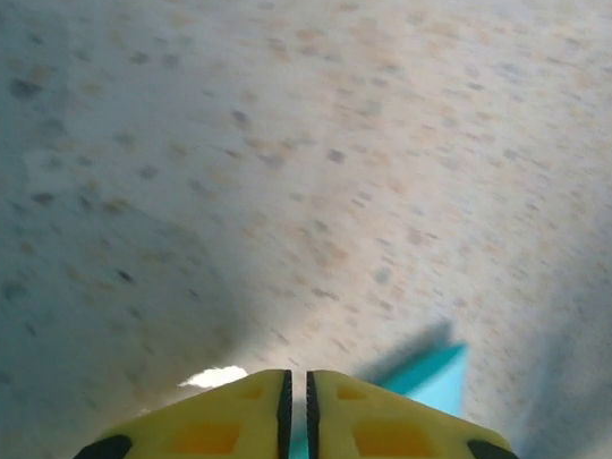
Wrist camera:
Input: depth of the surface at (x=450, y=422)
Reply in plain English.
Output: Looking through the camera, the surface at (x=450, y=422) is about 0.068 m away.
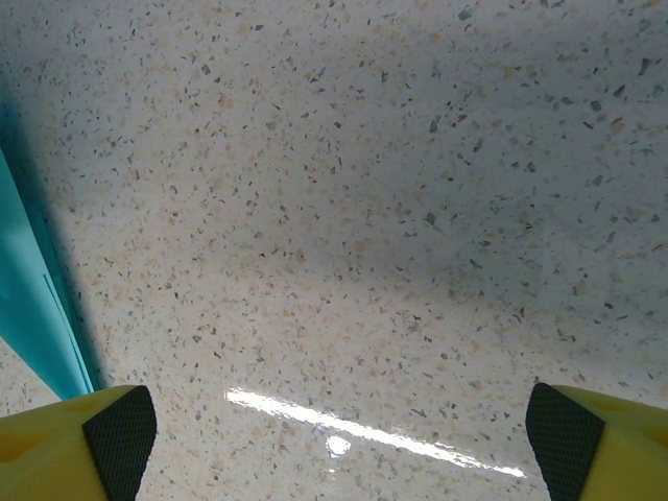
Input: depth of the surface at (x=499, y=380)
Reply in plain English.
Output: Looking through the camera, the surface at (x=499, y=380) is about 0.135 m away.
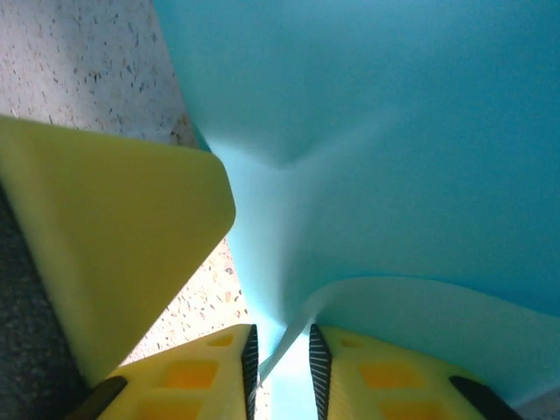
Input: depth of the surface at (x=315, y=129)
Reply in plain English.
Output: Looking through the camera, the surface at (x=315, y=129) is about 0.072 m away.
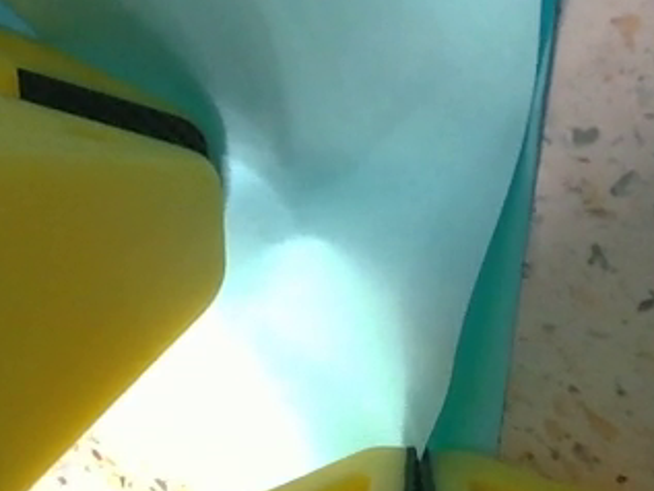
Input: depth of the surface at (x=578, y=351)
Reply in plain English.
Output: Looking through the camera, the surface at (x=578, y=351) is about 0.078 m away.
